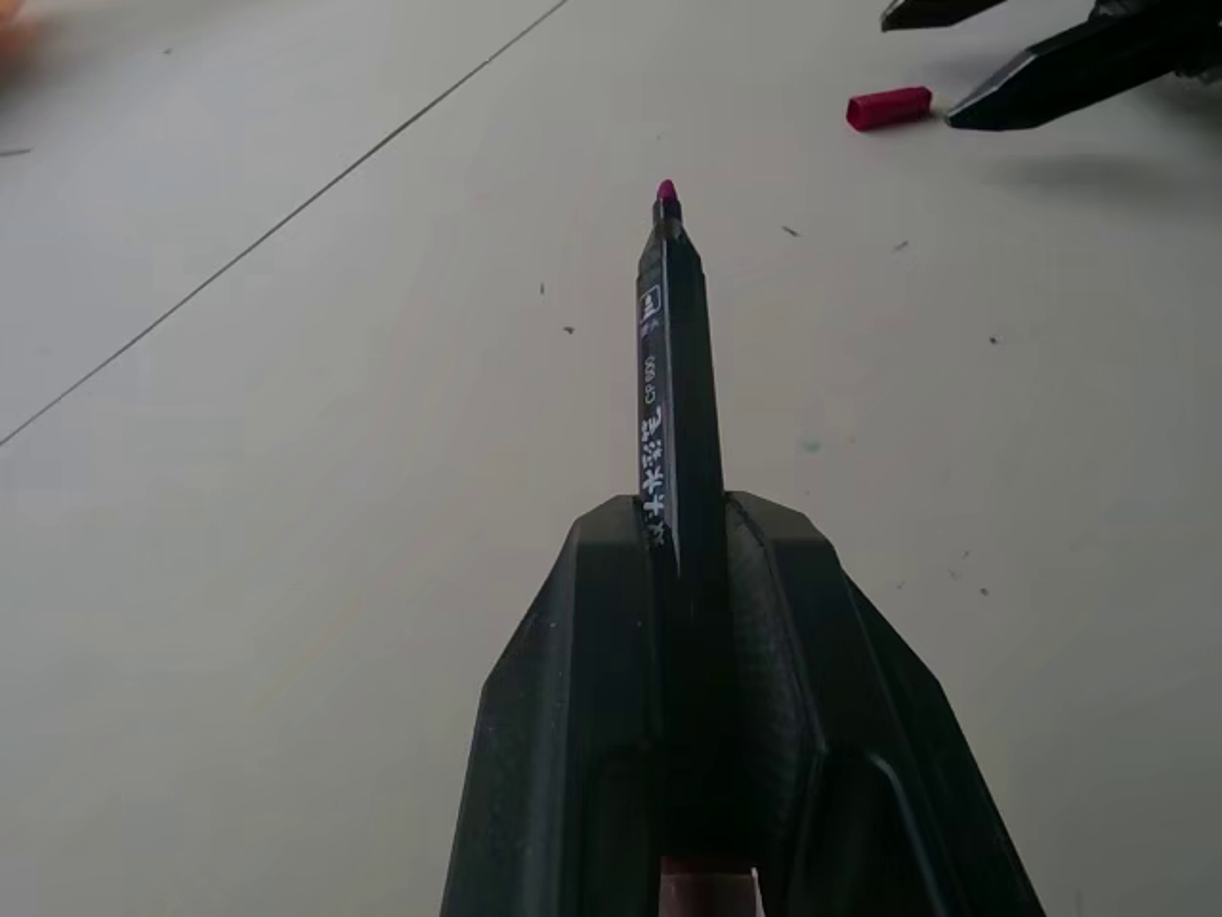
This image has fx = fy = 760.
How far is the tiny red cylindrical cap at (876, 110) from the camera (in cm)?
27.4
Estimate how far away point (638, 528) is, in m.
0.08
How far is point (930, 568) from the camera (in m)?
0.17
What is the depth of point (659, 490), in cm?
9.1
